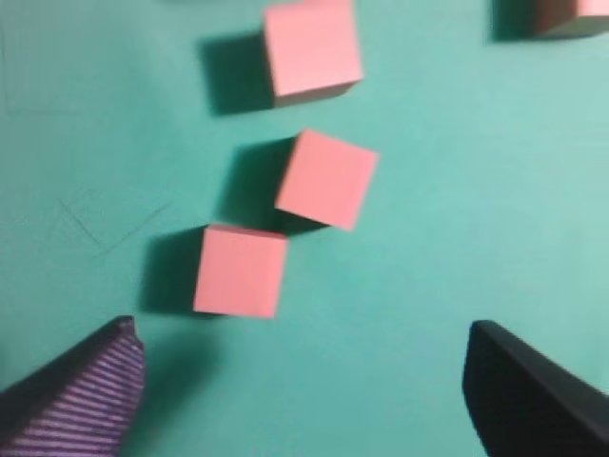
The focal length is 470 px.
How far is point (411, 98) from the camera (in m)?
0.201
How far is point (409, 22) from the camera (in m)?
0.198
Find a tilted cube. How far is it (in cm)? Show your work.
Position in the image: (326, 178)
Opposite edges: (313, 220), (340, 139)
Span in the image = sqrt((340 - 313)^2 + (220 - 139)^2) = 85 px
Real span: about 3.1 cm
Distance = focal length * real span / span in the image = 470 * 3.1 / 85 = 17.1 cm
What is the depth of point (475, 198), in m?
0.209
